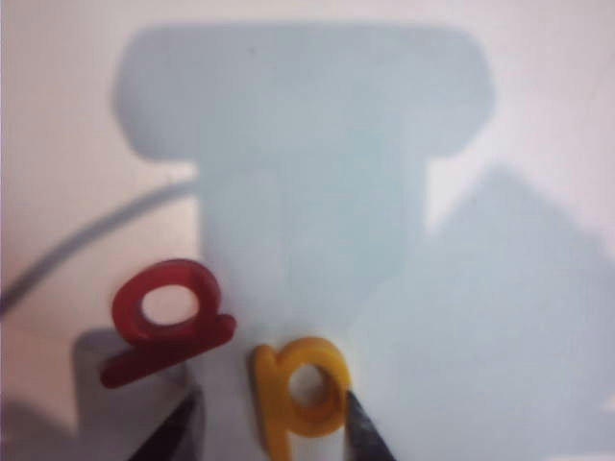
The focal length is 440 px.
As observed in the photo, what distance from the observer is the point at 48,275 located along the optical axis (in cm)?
9.8

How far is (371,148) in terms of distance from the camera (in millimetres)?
99

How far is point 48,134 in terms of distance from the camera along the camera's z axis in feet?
0.30

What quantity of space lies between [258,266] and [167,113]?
39 mm

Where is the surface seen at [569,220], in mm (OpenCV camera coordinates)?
(62, -2, 106)

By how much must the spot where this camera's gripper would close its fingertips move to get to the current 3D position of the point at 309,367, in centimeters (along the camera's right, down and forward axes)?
(0.8, -0.3, 1.2)

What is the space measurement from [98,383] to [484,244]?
98 millimetres

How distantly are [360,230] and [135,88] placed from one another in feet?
0.19

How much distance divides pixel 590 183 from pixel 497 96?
3.2 cm

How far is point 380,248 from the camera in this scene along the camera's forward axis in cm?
10.3

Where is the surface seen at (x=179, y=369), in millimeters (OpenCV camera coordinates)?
(-32, 34, 105)

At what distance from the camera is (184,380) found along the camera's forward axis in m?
0.11

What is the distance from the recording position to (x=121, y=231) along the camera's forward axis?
0.10m

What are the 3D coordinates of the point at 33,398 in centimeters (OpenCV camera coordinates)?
(-6.6, 4.0, 10.3)

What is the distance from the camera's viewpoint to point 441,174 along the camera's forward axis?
101 millimetres

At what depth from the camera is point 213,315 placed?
101mm

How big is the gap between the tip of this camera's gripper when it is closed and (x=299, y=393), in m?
0.01

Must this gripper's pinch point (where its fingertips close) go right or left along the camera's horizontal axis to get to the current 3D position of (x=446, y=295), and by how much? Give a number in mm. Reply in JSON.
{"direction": "right", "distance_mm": 41}

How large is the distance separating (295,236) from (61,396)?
67 mm

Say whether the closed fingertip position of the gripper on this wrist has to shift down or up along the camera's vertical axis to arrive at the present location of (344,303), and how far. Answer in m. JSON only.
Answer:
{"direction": "up", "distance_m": 0.019}

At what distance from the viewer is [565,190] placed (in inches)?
4.10

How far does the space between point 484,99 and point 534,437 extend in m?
0.09
